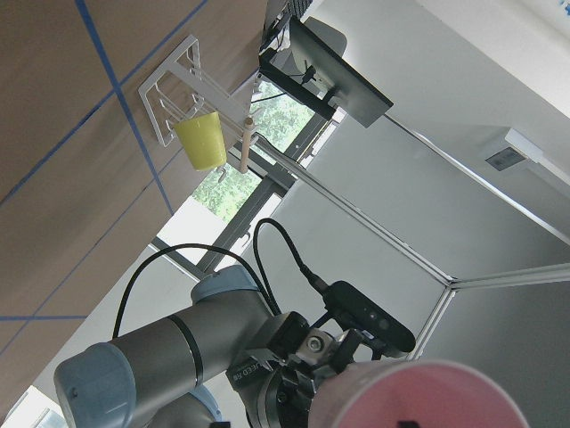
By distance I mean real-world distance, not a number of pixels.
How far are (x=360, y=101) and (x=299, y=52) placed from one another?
215 millimetres

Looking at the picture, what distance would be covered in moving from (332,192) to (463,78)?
4.655 ft

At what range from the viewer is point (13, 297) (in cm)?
72.9

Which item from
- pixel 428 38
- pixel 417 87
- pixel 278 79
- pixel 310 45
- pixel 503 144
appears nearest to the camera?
pixel 310 45

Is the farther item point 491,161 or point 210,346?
point 491,161

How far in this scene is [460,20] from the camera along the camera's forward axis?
214.8 cm

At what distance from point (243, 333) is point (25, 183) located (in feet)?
1.180

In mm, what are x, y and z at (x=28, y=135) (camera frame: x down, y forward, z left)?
(-96, 493, 308)

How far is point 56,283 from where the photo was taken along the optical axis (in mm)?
866

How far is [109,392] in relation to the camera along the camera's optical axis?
355 millimetres

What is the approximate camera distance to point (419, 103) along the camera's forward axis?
2.745 meters

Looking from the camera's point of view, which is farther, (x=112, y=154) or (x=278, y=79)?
(x=278, y=79)

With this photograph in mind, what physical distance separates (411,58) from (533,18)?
64.5cm

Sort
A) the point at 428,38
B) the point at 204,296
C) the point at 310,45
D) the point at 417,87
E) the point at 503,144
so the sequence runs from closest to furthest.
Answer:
1. the point at 204,296
2. the point at 310,45
3. the point at 428,38
4. the point at 503,144
5. the point at 417,87

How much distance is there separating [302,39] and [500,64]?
5.167ft

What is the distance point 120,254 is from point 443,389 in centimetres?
107.3

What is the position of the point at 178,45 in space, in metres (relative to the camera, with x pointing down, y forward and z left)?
(-0.274, 0.666, 0.172)

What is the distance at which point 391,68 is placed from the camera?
263.9cm

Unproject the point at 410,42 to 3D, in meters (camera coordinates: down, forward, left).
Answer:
(-0.997, 2.373, -0.714)

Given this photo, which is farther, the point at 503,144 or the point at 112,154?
the point at 503,144

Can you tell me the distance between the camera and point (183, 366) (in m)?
0.402

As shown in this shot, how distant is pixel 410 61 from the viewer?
8.187ft

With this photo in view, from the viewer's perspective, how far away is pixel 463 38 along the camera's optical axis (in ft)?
7.025
